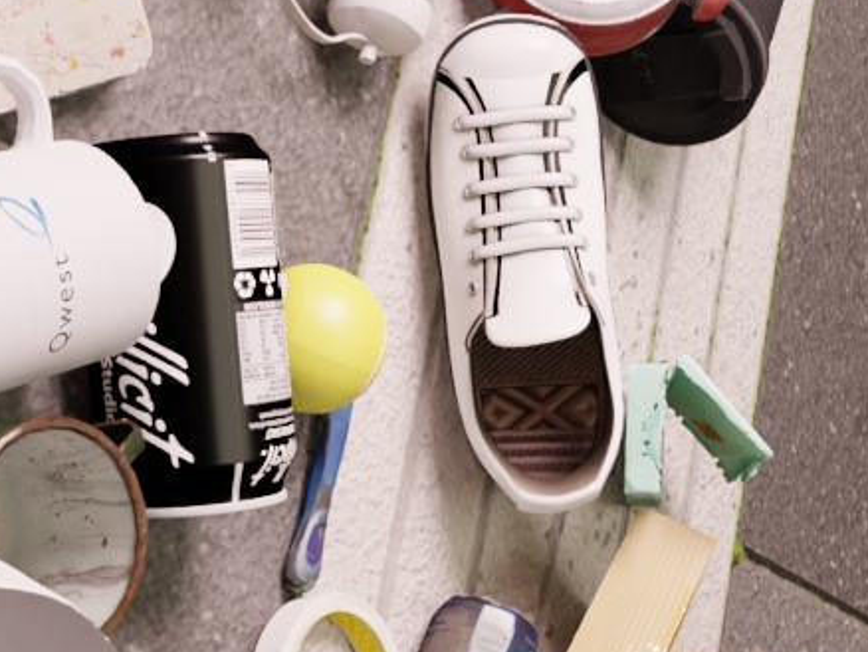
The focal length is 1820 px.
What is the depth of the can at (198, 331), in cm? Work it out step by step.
Edges: (172, 135), (203, 516)
Actual span parallel to the image plane ≈ 15.3 cm
Span in the image = sqrt((203 - 172)^2 + (516 - 135)^2) = 382 px
Depth = focal length * actual span / span in the image = 1820 * 15.3 / 382 = 72.9 cm
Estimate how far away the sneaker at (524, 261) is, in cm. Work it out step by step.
Edges: (502, 13), (540, 512)
Actual span parallel to the image plane ≈ 23.9 cm
Span in the image = sqrt((540 - 502)^2 + (512 - 13)^2) = 500 px
Depth = focal length * actual span / span in the image = 1820 * 23.9 / 500 = 87.0 cm
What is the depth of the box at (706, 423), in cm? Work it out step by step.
Edges: (656, 362), (656, 508)
Actual span parallel to the image plane ≈ 7.7 cm
Span in the image = 508 - 362 = 146 px
Depth = focal length * actual span / span in the image = 1820 * 7.7 / 146 = 96.0 cm
